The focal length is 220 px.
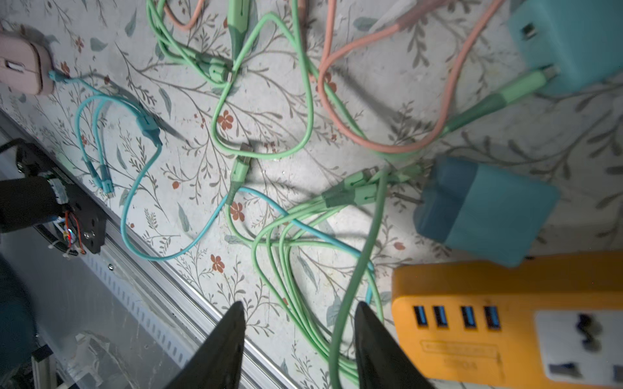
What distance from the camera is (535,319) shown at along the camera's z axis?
3.90 inches

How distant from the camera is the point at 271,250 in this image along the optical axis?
0.192 meters

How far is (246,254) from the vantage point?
20.6 centimetres

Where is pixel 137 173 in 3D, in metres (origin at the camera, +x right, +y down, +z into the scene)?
(-0.188, -0.018, 0.249)

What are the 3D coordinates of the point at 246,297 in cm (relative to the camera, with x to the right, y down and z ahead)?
(-5.5, 9.8, 21.7)

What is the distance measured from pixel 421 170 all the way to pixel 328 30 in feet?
0.308

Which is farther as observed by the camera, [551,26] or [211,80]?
[211,80]

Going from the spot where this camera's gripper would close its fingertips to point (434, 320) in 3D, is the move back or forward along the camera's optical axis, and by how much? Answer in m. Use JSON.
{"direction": "forward", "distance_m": 0.022}

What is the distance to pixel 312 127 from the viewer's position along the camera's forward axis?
0.141m

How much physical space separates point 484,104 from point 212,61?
17.9 centimetres

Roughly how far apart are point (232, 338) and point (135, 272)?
0.973 feet

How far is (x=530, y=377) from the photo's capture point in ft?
0.346

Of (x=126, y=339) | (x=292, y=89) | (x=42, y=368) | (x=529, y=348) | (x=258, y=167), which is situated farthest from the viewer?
(x=42, y=368)

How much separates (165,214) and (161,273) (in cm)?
8.1

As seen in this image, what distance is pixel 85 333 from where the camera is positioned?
406 millimetres

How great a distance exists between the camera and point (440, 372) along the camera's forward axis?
123 mm

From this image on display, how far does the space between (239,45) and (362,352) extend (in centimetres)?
18.9

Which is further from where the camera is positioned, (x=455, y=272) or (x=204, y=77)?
(x=204, y=77)

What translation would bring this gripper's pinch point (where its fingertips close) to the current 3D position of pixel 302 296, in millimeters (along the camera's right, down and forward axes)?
(0, 34, 94)

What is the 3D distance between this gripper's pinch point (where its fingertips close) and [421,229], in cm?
7.4

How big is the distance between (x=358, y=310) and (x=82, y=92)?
36.6cm

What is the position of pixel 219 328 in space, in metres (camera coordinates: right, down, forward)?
(-0.029, 0.045, 0.077)

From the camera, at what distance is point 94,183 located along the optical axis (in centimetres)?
29.2

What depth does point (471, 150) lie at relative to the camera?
121 millimetres

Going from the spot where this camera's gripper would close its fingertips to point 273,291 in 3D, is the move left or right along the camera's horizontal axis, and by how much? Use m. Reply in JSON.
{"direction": "left", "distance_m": 0.026}

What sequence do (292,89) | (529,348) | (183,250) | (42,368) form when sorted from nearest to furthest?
1. (529,348)
2. (292,89)
3. (183,250)
4. (42,368)

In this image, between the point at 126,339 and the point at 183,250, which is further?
the point at 126,339
